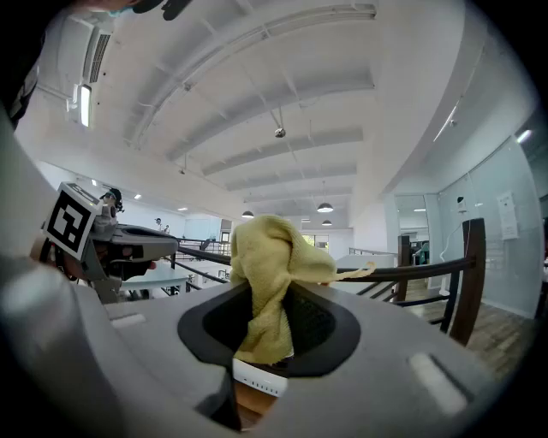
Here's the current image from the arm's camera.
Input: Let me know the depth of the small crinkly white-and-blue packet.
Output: small crinkly white-and-blue packet not visible
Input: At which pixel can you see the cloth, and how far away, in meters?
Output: (269, 274), 0.06 m
